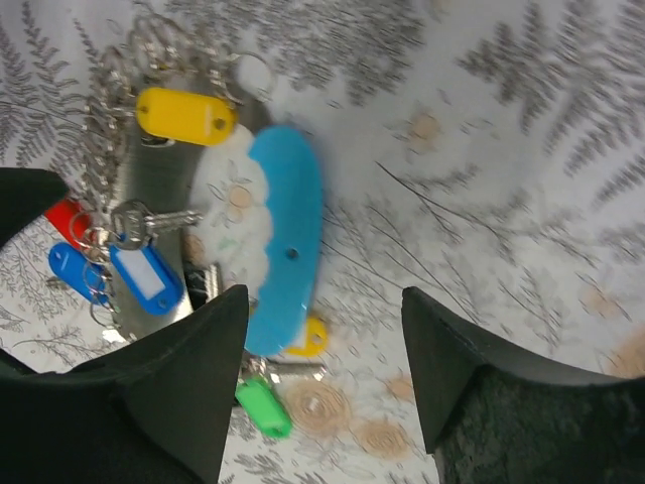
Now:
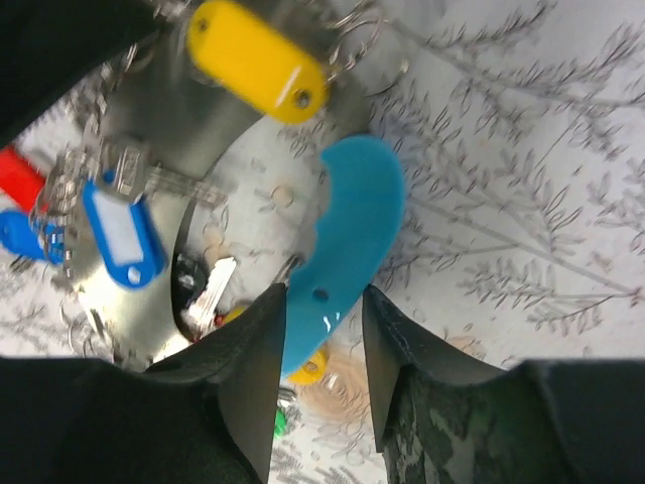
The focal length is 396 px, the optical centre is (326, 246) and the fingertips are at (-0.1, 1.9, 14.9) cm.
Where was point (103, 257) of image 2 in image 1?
[137, 298]
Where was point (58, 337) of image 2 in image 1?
[87, 354]
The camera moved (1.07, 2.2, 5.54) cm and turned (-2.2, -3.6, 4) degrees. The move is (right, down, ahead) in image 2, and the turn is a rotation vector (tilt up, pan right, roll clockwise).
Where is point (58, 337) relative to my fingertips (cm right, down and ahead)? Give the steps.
In image 1: (87, 354)
Lens distortion: small
Corrected for the turn = (87, 354) rotated by (2.2, 3.6, -4) degrees = (129, 349)
Disparity in x = 129 − 58 = 71 px
Pixels from centre = 129 − 326 = -197 px
Depth = (focal length × move right − pixels from centre × move ahead) / disparity = (396 × 1.07 − (-197) × 5.54) / 71 = (423.72 − (-1091.38)) / 71 = 1515.1 / 71 = 21.3 cm
Right of the camera ≈ -14.6 cm
Down from the camera ≈ 5.0 cm
Offset = (right, down, depth) − fingertips = (-14.6, 5.0, 21.3) − (-0.1, 1.9, 14.9) = (-14.5, 3.1, 6.4) cm
Is that point where the fingertips would close? no
